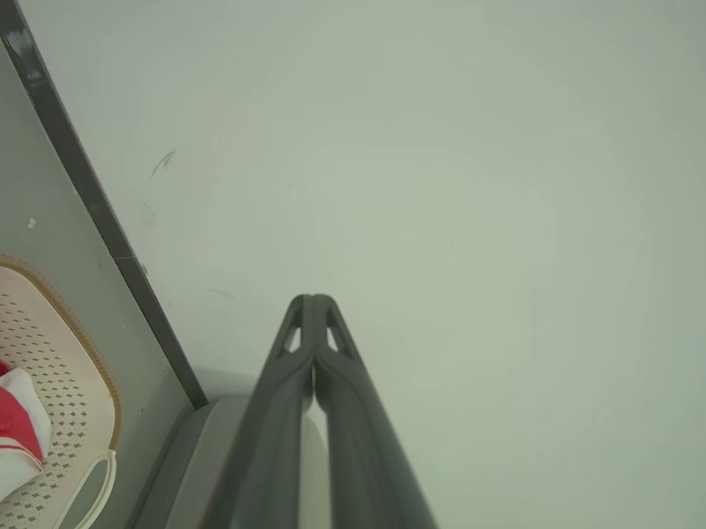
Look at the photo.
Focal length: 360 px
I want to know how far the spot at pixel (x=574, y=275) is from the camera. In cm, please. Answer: Around 59.8 cm
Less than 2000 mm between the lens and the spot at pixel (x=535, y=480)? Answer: Yes
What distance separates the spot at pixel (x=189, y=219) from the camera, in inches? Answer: Around 23.0 in
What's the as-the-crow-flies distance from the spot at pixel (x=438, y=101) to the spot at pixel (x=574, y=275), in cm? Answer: Around 35.2 cm
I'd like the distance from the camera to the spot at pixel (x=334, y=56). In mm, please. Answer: Around 446 mm
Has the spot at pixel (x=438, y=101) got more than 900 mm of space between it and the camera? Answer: No
